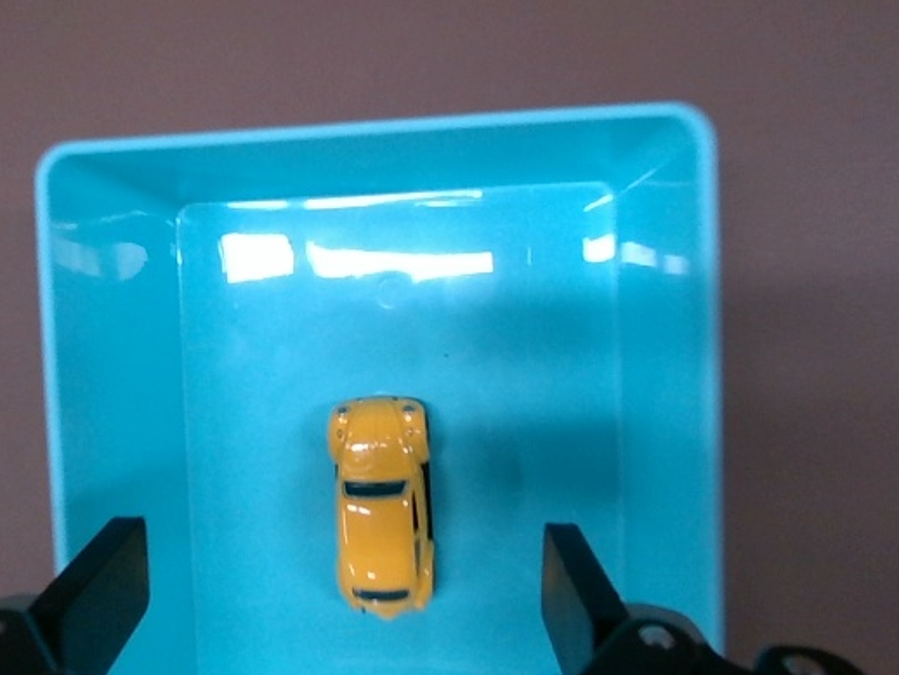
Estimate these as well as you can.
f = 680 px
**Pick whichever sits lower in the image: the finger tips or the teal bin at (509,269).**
the finger tips

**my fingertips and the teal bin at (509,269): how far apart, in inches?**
7.8 inches

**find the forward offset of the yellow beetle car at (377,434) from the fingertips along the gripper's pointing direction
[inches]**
6.1 inches

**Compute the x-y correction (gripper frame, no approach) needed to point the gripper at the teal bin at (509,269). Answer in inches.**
2.7 inches to the right, then 2.6 inches up

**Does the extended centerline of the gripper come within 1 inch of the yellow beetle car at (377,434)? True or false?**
true

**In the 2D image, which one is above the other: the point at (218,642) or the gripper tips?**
the gripper tips

